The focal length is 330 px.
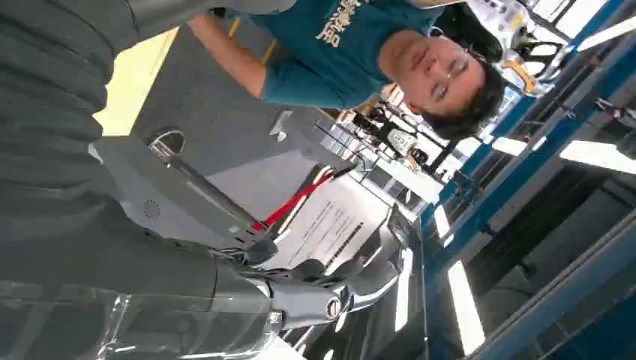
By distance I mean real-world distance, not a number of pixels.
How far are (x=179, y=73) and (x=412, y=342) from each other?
307.4 centimetres

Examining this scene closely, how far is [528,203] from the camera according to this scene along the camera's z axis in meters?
3.11

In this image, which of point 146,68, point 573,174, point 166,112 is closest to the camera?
point 146,68

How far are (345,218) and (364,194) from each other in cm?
60.7

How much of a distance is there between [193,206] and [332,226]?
15.611 ft

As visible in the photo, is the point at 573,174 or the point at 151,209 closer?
the point at 151,209

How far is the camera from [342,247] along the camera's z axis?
5.92 m

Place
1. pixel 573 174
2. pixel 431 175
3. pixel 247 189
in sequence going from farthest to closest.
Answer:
pixel 431 175 → pixel 247 189 → pixel 573 174

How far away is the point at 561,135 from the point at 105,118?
13.597ft

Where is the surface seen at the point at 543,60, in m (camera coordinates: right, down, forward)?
(1.222, -0.666, 1.744)

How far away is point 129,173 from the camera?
1.48 metres

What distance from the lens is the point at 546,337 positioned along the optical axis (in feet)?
6.72

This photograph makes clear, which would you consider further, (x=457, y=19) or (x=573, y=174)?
(x=573, y=174)

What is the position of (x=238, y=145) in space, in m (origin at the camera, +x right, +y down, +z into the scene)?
(-0.789, -0.363, 3.189)

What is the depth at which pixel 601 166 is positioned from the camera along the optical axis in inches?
96.36

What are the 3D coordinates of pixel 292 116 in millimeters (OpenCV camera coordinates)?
(-314, -788, 3869)

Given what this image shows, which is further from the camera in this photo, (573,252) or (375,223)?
(375,223)

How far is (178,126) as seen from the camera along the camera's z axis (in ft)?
7.28

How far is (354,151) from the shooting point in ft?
18.08

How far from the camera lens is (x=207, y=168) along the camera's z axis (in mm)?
2963

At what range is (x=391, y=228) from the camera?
4.87 metres

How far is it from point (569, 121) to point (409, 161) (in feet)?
5.54

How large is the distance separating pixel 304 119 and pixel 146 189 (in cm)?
291.9
